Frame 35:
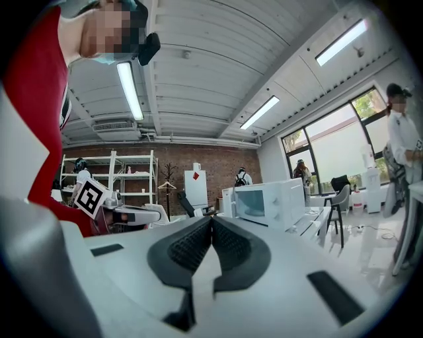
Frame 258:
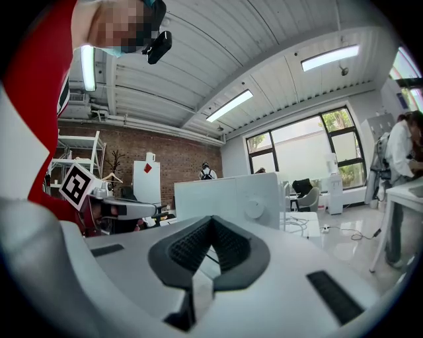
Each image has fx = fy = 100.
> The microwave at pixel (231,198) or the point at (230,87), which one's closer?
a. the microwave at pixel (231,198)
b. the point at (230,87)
a
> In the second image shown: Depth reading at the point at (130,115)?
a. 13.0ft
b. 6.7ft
b
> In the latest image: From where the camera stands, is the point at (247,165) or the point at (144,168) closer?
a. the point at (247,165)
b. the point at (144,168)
b
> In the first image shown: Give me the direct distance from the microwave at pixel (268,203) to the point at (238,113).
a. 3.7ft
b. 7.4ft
b
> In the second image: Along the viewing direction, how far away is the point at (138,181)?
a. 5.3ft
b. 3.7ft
a
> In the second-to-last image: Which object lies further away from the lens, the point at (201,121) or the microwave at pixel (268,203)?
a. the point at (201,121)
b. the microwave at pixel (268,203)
a
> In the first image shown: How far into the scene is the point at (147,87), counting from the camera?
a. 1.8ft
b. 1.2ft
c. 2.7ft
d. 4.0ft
d
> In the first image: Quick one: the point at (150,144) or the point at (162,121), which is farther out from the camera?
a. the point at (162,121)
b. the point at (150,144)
b
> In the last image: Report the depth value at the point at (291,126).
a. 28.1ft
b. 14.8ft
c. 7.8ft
c
